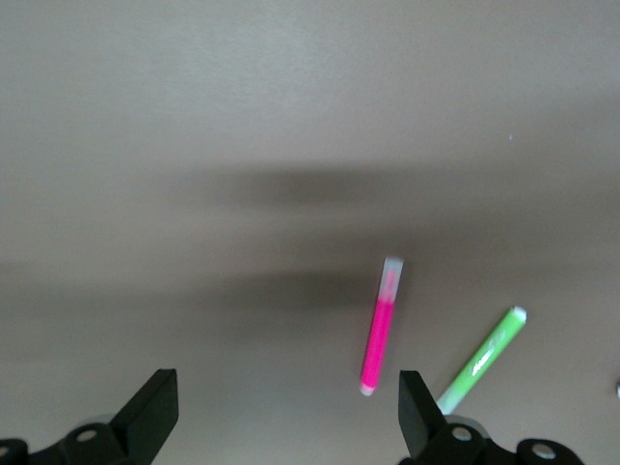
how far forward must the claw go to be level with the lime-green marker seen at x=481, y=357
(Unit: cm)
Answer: 18.0
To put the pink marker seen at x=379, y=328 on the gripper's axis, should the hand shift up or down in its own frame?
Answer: down
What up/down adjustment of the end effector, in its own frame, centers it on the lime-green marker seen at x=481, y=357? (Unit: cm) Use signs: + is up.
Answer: -6.7
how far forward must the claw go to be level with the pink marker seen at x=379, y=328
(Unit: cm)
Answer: 16.4
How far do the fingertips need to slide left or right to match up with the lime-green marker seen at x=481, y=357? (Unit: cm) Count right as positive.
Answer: 16.8
